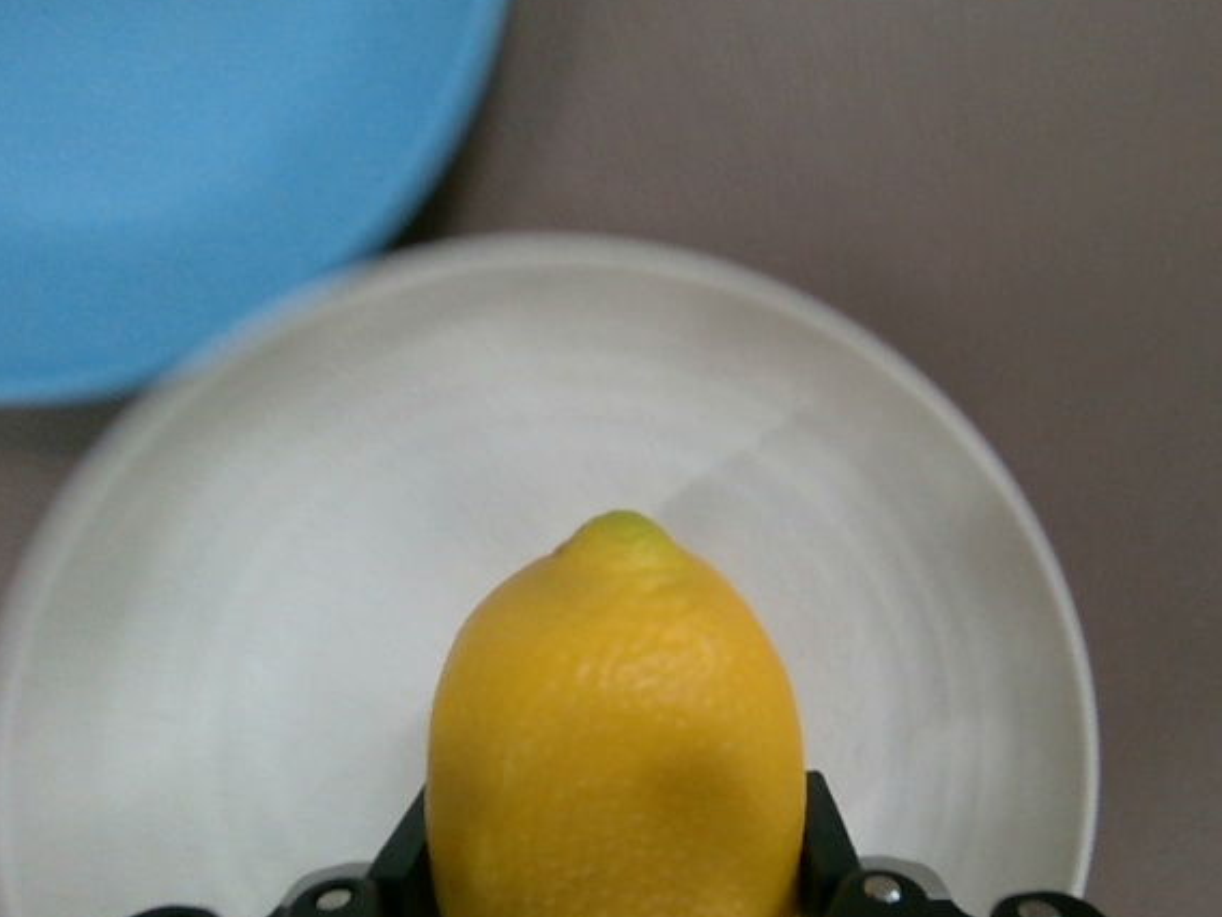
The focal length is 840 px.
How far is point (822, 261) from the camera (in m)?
0.197
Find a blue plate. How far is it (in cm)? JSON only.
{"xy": [199, 147], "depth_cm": 17.4}
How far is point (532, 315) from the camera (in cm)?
17.8
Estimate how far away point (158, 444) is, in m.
0.165
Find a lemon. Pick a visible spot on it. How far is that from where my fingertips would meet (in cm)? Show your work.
Where the fingertips would meet: at (626, 808), depth ≈ 16.4 cm
Lemon: at (616, 758), depth ≈ 11.3 cm
Ahead = object depth - fingertip depth = 11.3 - 16.4 = -5.1 cm
Right of the fingertips ≈ 0.2 cm
Down from the fingertips ≈ -2.5 cm
Total distance = √(ahead² + right² + down²) = √((-5.1)² + 0.2² + (-2.5)²) = 5.7 cm
